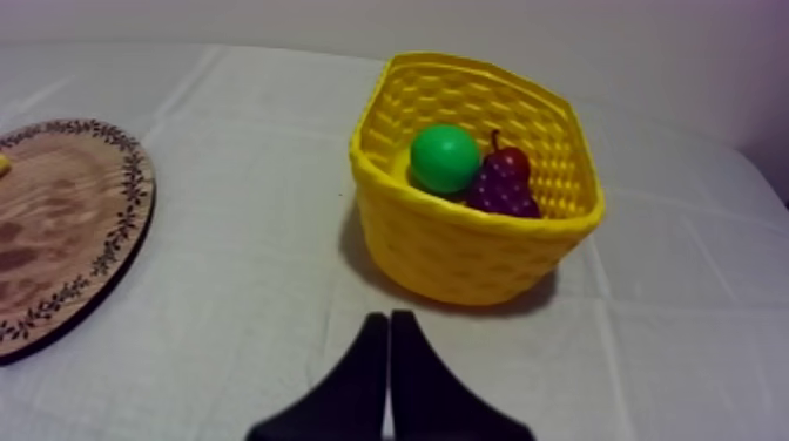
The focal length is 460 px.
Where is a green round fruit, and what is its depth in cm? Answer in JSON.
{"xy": [445, 151], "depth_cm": 39.6}
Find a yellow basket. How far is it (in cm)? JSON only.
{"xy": [466, 256], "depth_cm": 29.0}
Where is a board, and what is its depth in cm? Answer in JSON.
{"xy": [78, 185], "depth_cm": 35.1}
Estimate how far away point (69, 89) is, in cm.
46.6
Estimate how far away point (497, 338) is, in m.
0.33
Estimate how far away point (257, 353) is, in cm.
28.3
